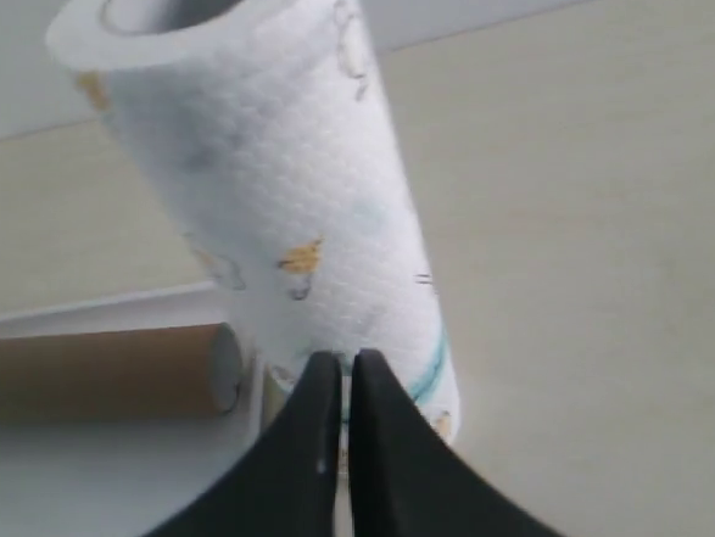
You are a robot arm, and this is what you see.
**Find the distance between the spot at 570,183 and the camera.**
41.4 centimetres

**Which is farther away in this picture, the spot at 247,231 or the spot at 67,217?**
the spot at 67,217

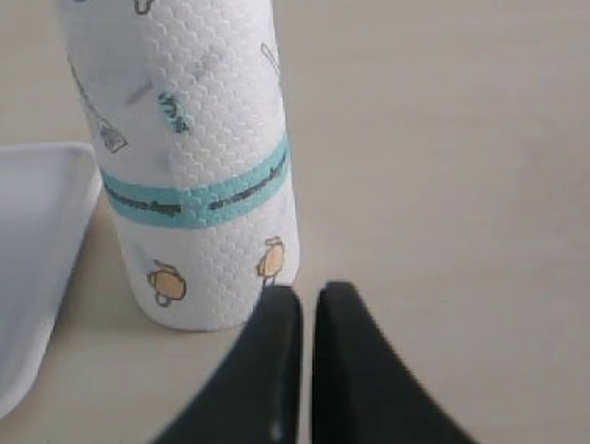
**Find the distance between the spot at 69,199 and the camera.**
43.1 centimetres

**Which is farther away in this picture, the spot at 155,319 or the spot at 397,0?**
the spot at 397,0

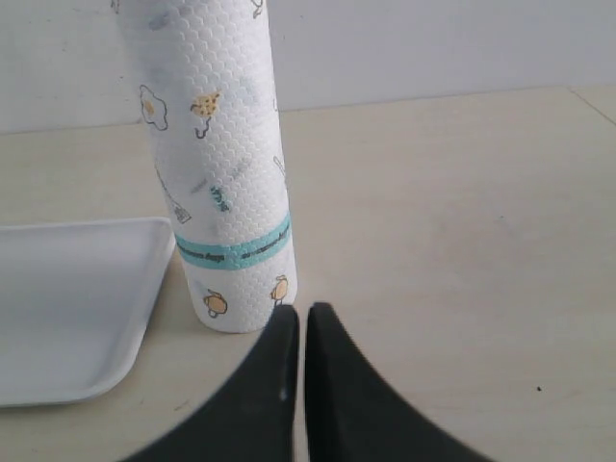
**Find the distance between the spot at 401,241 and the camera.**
42.1 centimetres

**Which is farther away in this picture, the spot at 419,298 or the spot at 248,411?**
the spot at 419,298

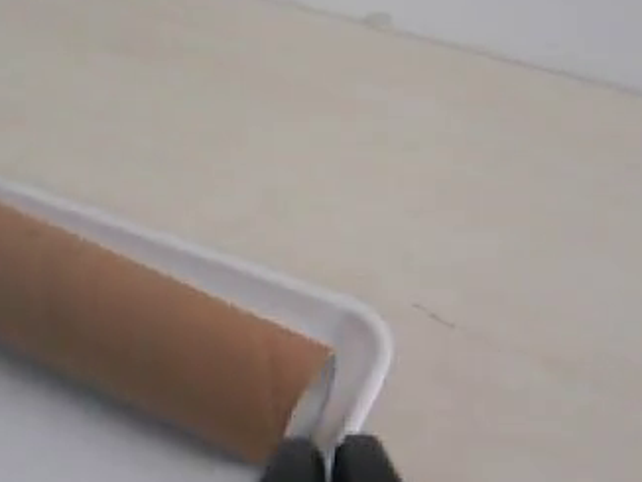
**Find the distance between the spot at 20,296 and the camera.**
37.8 centimetres

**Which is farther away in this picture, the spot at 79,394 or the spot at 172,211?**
the spot at 172,211

